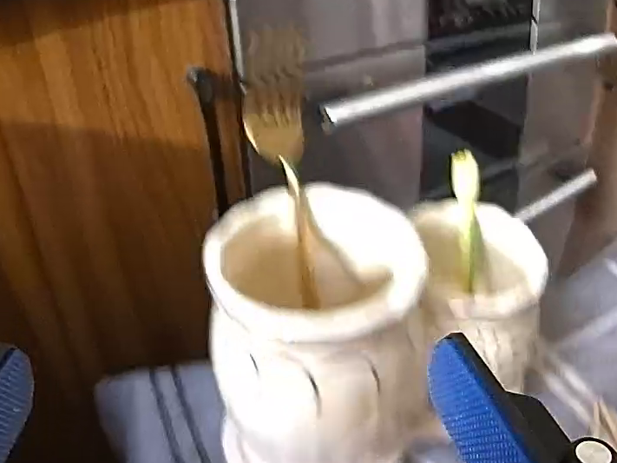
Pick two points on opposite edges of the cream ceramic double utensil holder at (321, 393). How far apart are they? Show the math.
Actual size ≈ 8.7 cm
Opposite edges: (211, 357), (424, 341)
Size in the image = √((424 − 211)² + (357 − 341)²) = 214 px
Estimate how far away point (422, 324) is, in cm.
20.9
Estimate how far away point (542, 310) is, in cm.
34.5
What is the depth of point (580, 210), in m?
0.794
